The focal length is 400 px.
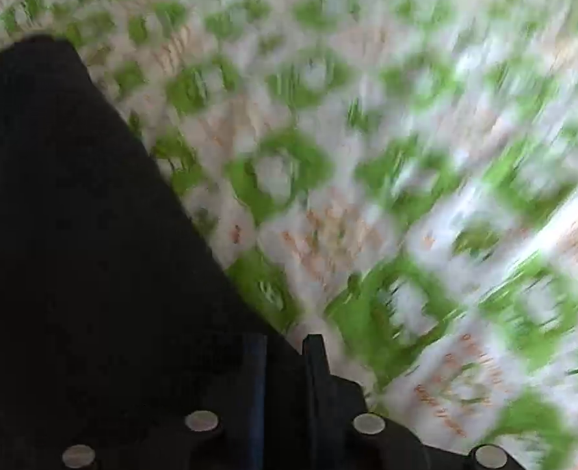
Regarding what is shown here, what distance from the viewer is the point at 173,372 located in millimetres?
125

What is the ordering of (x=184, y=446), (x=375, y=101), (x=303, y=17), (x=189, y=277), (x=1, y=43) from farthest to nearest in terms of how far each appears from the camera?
1. (x=1, y=43)
2. (x=303, y=17)
3. (x=375, y=101)
4. (x=189, y=277)
5. (x=184, y=446)

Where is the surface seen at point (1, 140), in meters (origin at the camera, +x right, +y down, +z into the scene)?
(-0.147, -0.049, 0.162)

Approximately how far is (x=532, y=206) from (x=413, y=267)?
0.205 feet

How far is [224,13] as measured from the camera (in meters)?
0.215

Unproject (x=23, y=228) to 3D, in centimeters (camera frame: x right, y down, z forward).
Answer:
(-11.3, -0.3, 14.3)

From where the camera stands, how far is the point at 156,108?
0.191 metres

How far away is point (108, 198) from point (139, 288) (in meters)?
0.043

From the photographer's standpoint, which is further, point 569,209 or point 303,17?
point 303,17

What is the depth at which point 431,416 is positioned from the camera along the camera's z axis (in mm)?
122

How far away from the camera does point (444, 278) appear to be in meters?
0.142

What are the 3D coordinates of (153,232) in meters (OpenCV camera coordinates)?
(-0.053, -0.001, 0.149)

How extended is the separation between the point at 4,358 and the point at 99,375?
0.042 meters

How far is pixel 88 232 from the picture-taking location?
14.5 cm

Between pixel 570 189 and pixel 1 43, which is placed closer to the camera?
pixel 570 189

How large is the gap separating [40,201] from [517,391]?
207 millimetres

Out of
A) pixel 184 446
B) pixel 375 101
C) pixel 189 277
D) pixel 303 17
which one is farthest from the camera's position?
pixel 303 17

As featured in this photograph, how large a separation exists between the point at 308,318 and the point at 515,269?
0.084 metres

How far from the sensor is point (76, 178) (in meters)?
0.156

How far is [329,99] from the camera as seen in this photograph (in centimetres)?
18.0

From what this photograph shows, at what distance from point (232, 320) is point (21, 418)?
0.294 ft

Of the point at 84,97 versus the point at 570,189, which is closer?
the point at 570,189

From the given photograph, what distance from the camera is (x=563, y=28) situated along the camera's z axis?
17.9cm
